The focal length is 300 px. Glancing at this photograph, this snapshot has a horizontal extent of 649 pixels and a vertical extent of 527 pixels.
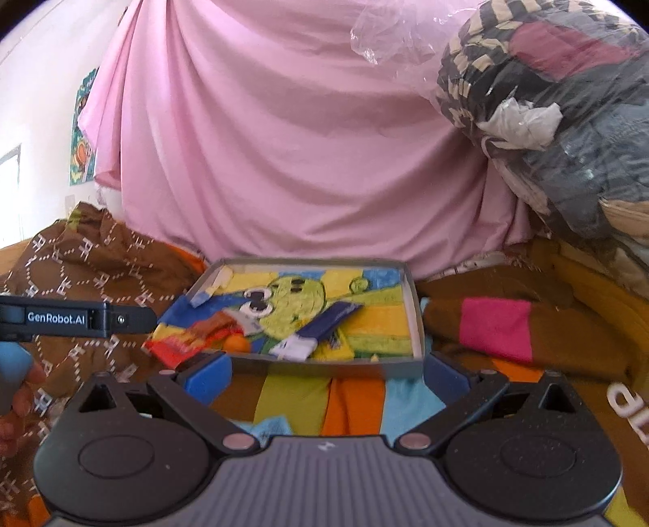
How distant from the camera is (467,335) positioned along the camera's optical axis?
0.313m

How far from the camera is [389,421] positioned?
279 mm

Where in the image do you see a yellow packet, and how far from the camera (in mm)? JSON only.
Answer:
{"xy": [331, 351], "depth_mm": 355}

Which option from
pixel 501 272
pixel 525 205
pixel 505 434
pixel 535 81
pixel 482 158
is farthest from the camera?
pixel 482 158

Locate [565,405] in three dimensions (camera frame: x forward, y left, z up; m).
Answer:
(0.061, -0.068, -0.036)

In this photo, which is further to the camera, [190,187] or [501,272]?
[190,187]

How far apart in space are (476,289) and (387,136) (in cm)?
33.3

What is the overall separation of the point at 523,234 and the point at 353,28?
477mm

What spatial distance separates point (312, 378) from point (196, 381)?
0.846 ft

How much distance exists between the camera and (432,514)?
0.035 m

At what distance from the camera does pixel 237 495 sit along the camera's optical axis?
4.0cm

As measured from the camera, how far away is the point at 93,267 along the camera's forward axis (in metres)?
0.389

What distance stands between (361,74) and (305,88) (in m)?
0.113

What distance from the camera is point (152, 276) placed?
43.2cm

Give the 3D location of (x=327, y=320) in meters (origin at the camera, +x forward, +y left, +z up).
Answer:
(0.394, 0.002, -0.051)

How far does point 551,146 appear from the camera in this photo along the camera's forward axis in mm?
250

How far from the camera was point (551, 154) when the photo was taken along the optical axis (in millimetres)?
257

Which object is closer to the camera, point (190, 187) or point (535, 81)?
point (535, 81)
